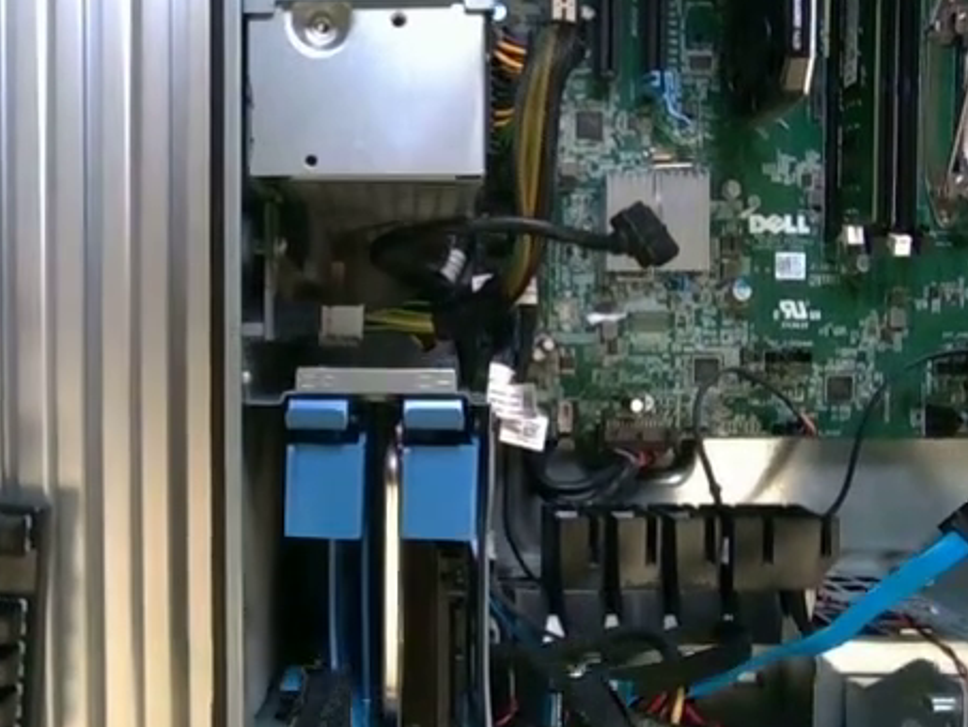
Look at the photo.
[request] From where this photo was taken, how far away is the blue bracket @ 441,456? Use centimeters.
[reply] 23.4
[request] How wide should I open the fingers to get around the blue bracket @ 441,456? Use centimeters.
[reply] 2.1
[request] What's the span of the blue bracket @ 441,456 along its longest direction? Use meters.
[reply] 0.040
